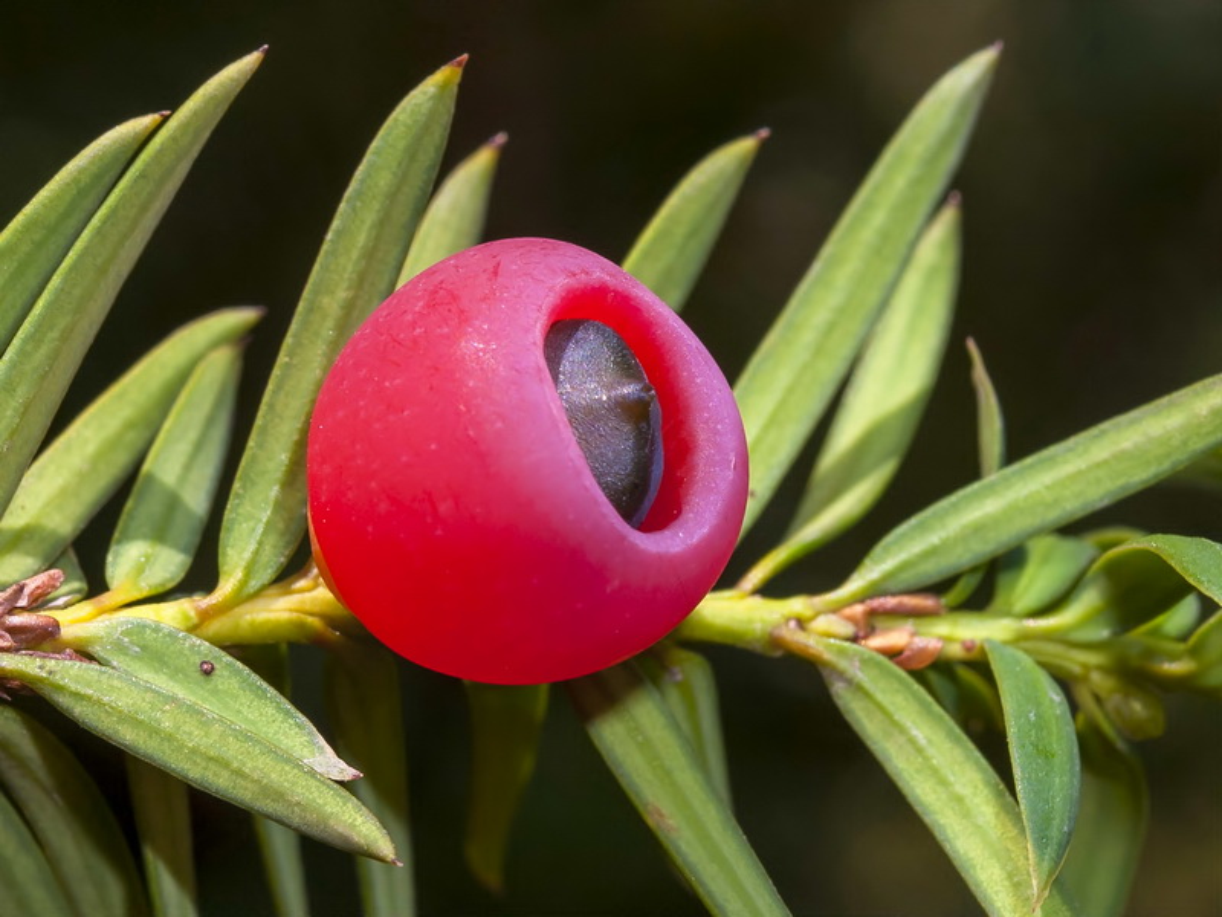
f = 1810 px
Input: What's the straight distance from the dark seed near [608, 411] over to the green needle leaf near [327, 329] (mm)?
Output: 10 mm
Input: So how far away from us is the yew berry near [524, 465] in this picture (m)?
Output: 0.038 m
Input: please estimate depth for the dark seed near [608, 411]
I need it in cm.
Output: 4.0 cm
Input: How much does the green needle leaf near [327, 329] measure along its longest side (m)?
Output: 0.015 m
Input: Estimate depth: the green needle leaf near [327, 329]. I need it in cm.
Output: 4.7 cm
